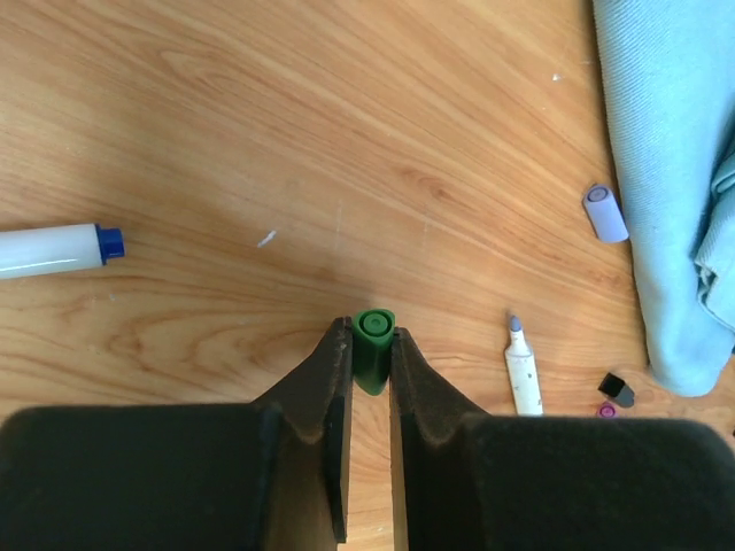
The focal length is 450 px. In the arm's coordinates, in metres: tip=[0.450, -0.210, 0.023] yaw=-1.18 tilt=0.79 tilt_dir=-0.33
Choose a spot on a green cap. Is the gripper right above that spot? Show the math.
Green cap: at (373, 326)
Spot straight below the gripper: (356, 324)
Offset right in the picture ≈ -0.008 m, ignoring height (the point only appears right of the landing spot because of the viewpoint)
Offset up in the picture ≈ 0.010 m
Picture right, in the arm's axes = (cos(yaw), sin(yaw)) = (cos(-1.18), sin(-1.18)) = (0.381, -0.925)
Picture up, in the arm's axes = (-sin(yaw), cos(yaw)) = (0.925, 0.381)
Move = offset right × picture right + offset up × picture up = -0.008 × (0.381, -0.925) + 0.010 × (0.925, 0.381) = (0.006, 0.011) m
Goal = tip + move = (0.450, -0.210) + (0.006, 0.011) = (0.456, -0.199) m
Length of the move = √(0.006² + 0.011²) = 0.013 m
Lined up (within 0.02 m)? 0.013 < 0.02, so yes
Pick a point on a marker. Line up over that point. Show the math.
Marker: at (83, 246)
Spot straight below the gripper: (356, 324)
Offset right in the picture ≈ -0.076 m
Offset up in the picture ≈ 0.039 m
Picture right, in the arm's axes = (cos(yaw), sin(yaw)) = (cos(-1.18), sin(-1.18)) = (0.381, -0.925)
Picture up, in the arm's axes = (-sin(yaw), cos(yaw)) = (0.925, 0.381)
Move = offset right × picture right + offset up × picture up = -0.076 × (0.381, -0.925) + 0.039 × (0.925, 0.381) = (0.007, 0.085) m
Goal = tip + move = (0.450, -0.210) + (0.007, 0.085) = (0.457, -0.125) m
Length of the move = √(0.007² + 0.085²) = 0.085 m
Lined up already (within 0.02 m)? 0.085 ≥ 0.02, so no
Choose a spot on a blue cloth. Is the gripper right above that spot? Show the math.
Blue cloth: at (667, 51)
Spot straight below the gripper: (356, 324)
Offset right in the picture ≈ 0.111 m
Offset up in the picture ≈ 0.095 m
Picture right, in the arm's axes = (cos(yaw), sin(yaw)) = (cos(-1.18), sin(-1.18)) = (0.381, -0.925)
Picture up, in the arm's axes = (-sin(yaw), cos(yaw)) = (0.925, 0.381)
Move = offset right × picture right + offset up × picture up = 0.111 × (0.381, -0.925) + 0.095 × (0.925, 0.381) = (0.130, -0.066) m
Goal = tip + move = (0.450, -0.210) + (0.130, -0.066) = (0.580, -0.276) m
Length of the move = √(0.130² + (-0.066)²) = 0.146 m
Lined up (within 0.02 m)? 0.146 ≥ 0.02, so no
